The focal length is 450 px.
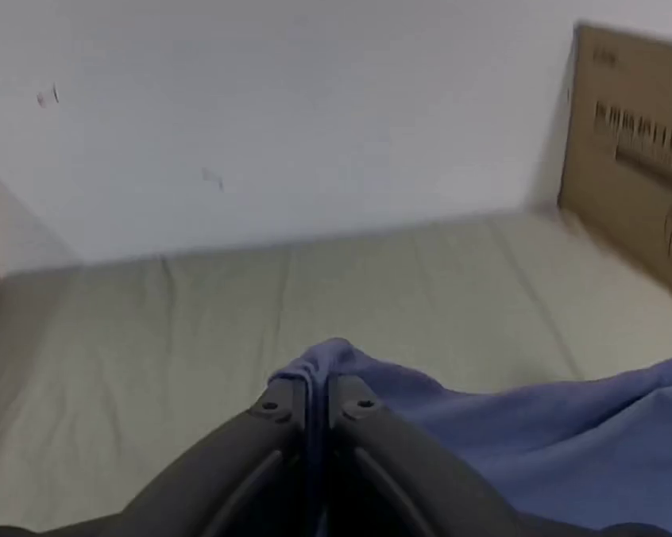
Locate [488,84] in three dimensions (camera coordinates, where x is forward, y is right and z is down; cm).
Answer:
(98.2, 37.2, -43.0)

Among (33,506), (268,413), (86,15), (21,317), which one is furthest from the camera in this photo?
(21,317)

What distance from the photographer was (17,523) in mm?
429

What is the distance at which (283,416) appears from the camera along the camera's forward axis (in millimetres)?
95

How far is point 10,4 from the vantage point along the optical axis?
2.084 ft

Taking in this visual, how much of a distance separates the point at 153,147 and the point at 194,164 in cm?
9.5

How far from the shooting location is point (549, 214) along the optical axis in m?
1.134

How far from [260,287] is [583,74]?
95.6 cm

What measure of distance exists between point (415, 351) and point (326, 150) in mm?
492

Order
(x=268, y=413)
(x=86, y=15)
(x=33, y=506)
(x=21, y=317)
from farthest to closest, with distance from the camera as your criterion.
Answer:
(x=21, y=317) → (x=86, y=15) → (x=33, y=506) → (x=268, y=413)

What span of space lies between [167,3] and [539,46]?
87.8cm

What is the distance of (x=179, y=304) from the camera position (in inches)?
33.27

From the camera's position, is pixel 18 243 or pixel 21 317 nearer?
pixel 21 317

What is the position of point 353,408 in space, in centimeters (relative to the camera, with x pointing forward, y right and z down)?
(9.8, 0.4, 3.1)

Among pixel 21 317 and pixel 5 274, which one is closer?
pixel 21 317

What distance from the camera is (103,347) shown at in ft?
2.388

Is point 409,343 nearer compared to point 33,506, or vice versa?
point 33,506

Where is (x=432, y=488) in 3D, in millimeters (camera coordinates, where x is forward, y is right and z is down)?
(72, 17, 38)

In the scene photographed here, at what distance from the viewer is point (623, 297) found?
81.4cm

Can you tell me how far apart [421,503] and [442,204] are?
1.103 m

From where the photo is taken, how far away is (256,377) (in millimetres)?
686

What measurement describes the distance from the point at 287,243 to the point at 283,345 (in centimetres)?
34.5

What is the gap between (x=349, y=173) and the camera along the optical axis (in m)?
1.017
